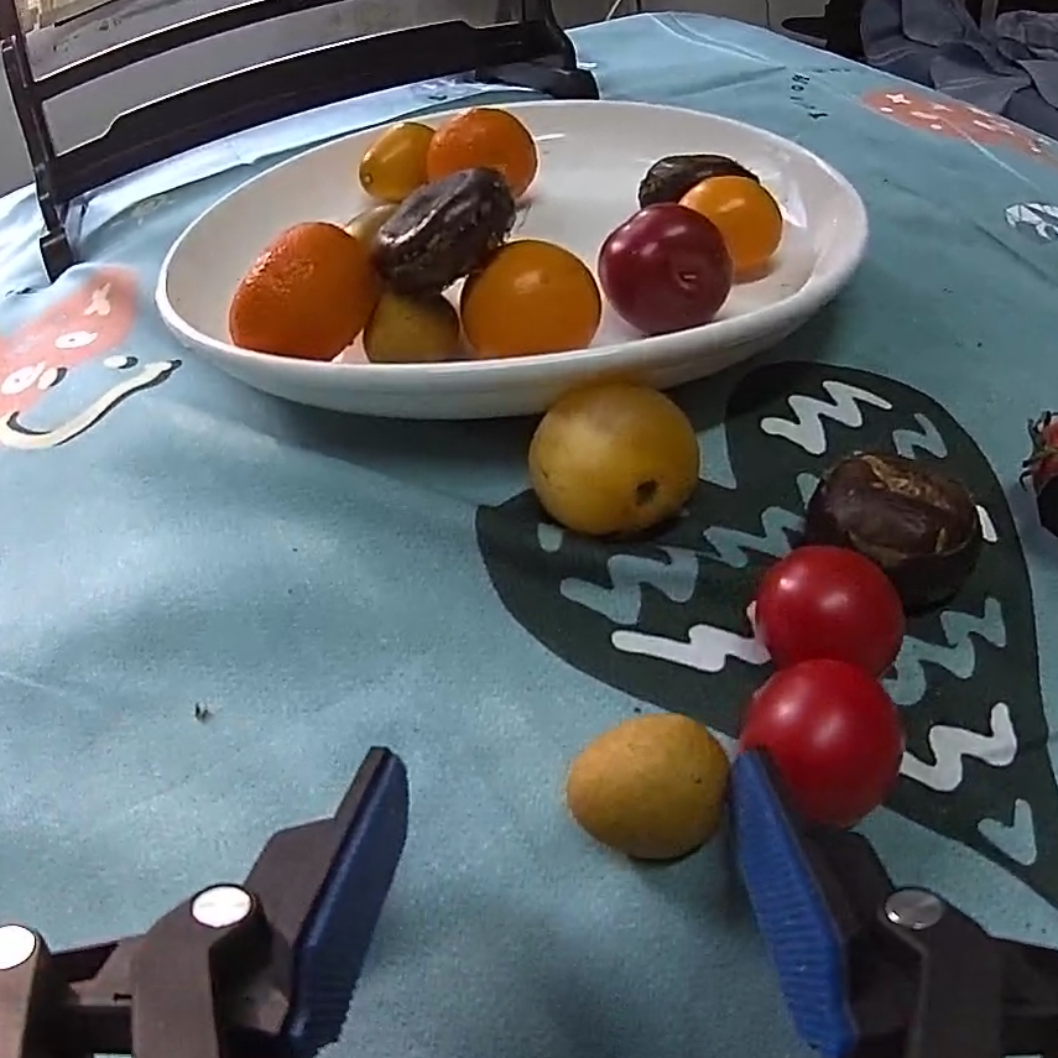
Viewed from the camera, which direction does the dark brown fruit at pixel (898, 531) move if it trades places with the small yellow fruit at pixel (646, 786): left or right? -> Left
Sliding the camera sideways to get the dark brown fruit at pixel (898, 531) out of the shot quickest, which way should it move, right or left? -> Left
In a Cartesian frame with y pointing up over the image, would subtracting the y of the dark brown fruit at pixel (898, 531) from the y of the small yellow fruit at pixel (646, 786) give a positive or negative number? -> Negative
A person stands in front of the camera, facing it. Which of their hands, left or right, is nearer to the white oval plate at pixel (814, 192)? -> Left
